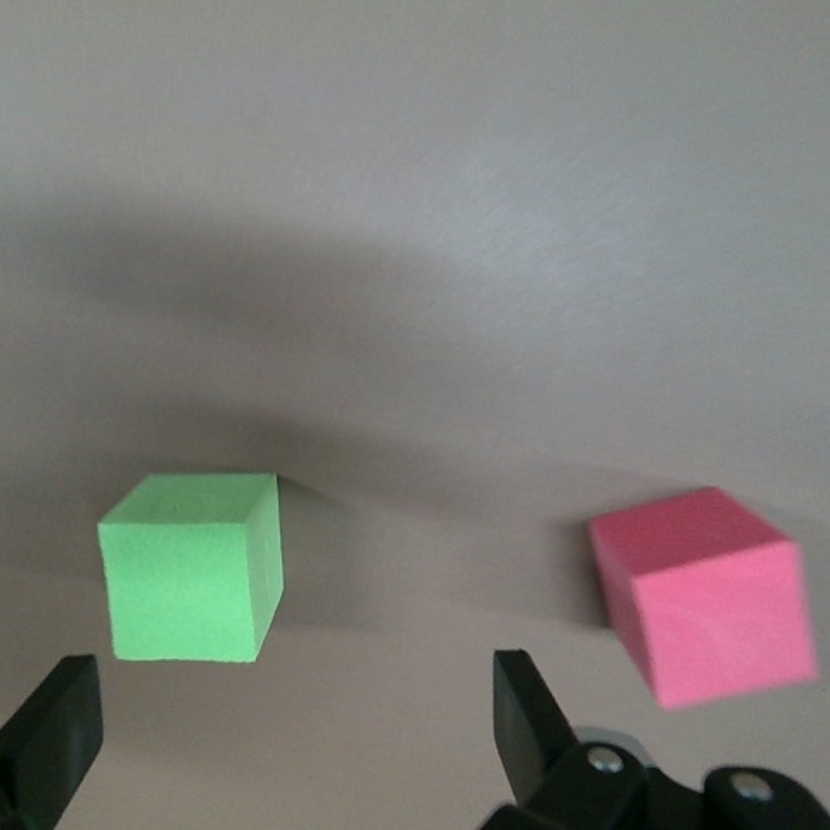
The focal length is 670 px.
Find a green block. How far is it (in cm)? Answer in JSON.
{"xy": [192, 564], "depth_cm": 25.1}
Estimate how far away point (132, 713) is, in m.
0.34
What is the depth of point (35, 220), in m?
0.28
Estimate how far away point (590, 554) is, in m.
0.30
